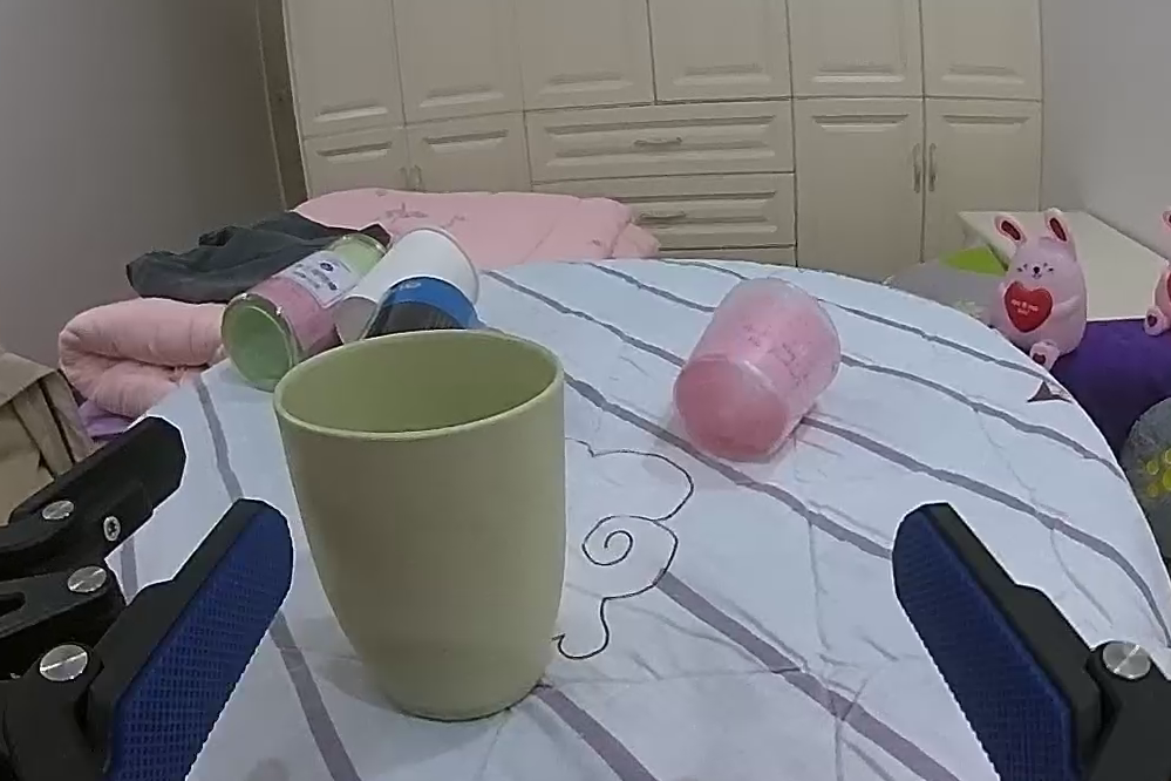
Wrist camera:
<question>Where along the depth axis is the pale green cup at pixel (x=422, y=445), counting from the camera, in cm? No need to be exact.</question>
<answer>15cm</answer>
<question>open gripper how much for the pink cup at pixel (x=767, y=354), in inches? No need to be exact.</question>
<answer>2in</answer>
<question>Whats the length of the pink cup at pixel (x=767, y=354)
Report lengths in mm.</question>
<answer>88mm</answer>
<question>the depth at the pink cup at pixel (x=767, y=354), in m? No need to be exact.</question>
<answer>0.30m</answer>
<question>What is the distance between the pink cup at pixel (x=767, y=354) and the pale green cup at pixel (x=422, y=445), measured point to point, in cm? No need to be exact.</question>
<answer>19cm</answer>
